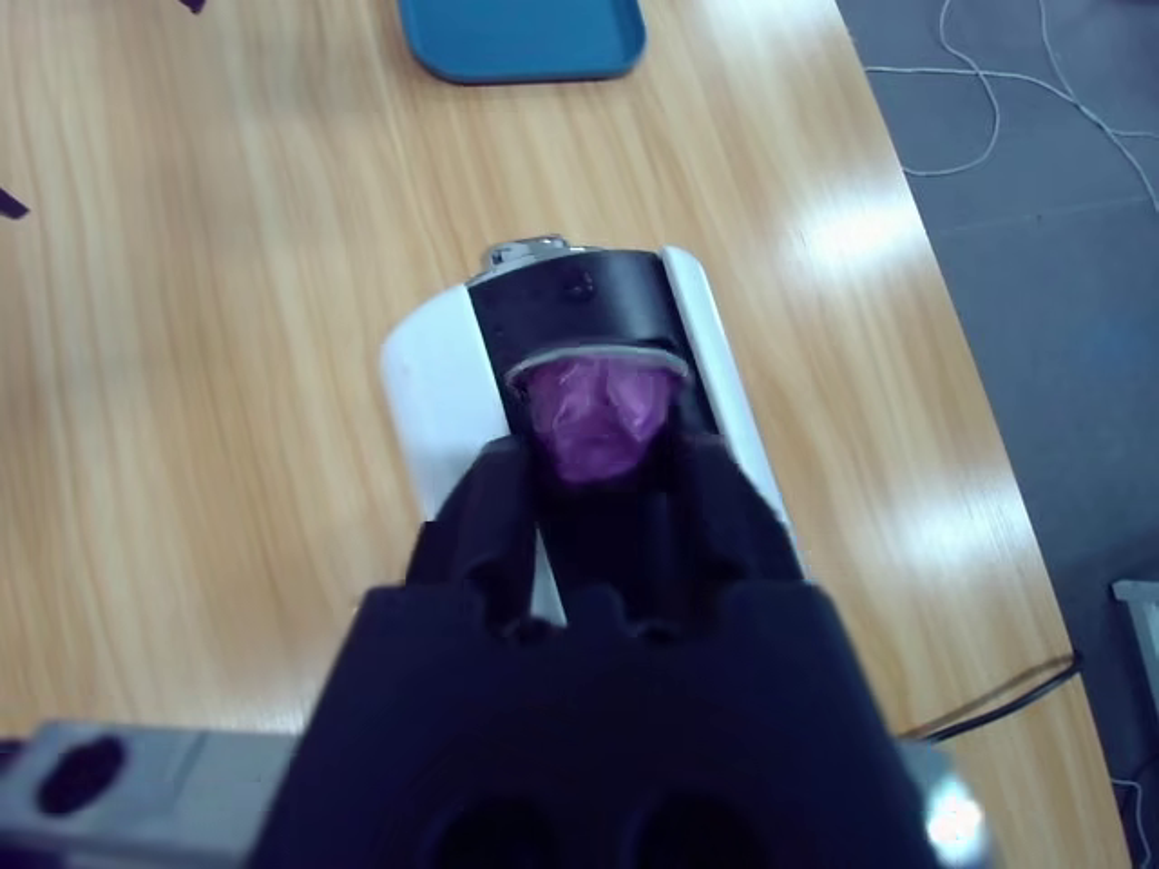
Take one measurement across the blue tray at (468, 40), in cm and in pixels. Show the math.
Real size ≈ 16.4 cm
Edges: (408, 42), (643, 42)
Size in the image = 643 − 408 = 235 px
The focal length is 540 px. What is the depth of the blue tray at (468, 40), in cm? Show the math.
Depth = focal length × real size / size in the image = 540 × 16.4 / 235 = 37.7 cm
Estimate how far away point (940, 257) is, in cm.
134.9
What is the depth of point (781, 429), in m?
0.375
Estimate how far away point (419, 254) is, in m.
0.338
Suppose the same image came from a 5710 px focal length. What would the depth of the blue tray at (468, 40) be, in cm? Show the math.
Depth = focal length × real size / size in the image = 5710 × 16.4 / 235 = 398.5 cm
